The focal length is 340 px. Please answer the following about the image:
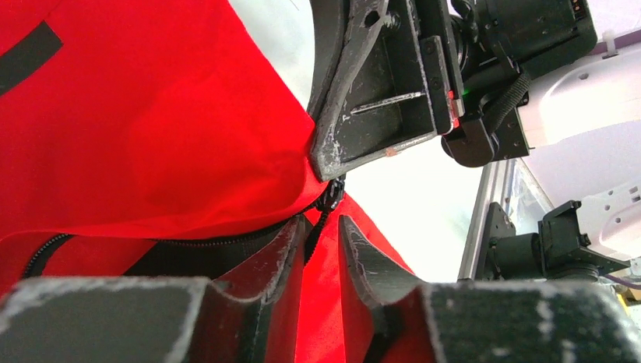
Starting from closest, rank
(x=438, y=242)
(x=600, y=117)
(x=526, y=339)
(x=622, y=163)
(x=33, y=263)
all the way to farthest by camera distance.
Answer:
(x=526, y=339)
(x=33, y=263)
(x=600, y=117)
(x=438, y=242)
(x=622, y=163)

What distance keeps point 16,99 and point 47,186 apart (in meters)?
0.05

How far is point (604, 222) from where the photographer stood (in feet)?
1.14

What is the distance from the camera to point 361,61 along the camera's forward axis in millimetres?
152

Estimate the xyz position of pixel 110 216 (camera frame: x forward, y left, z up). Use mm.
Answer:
(192, 121, -20)

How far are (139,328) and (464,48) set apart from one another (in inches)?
9.87

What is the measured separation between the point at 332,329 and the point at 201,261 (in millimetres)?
124

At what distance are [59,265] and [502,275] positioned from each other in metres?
0.50

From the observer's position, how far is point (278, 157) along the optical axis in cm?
14.9

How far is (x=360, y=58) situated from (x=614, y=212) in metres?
0.36

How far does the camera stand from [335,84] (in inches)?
5.99

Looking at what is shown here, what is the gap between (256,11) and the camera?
354mm

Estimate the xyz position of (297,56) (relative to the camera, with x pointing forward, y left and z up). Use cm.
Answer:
(37.3, 2.5, 13.9)

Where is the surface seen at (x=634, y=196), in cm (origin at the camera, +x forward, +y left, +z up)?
(32.8, -31.4, -1.5)

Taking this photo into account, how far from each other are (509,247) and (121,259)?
469mm

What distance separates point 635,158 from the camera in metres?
0.60

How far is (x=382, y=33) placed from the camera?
0.561ft

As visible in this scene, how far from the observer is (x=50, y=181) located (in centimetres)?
19.2

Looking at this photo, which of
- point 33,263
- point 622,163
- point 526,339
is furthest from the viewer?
point 622,163

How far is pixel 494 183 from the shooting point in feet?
1.93

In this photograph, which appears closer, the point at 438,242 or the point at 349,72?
the point at 349,72

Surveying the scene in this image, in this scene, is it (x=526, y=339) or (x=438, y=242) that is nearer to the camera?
(x=526, y=339)

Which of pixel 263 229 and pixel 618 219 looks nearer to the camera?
pixel 263 229
